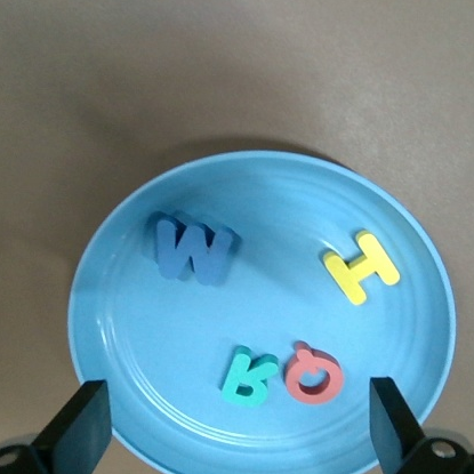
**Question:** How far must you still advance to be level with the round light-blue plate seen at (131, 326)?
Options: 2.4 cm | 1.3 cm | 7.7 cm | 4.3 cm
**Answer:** 7.7 cm

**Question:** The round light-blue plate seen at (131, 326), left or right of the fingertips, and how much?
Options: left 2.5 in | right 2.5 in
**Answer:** left 2.5 in

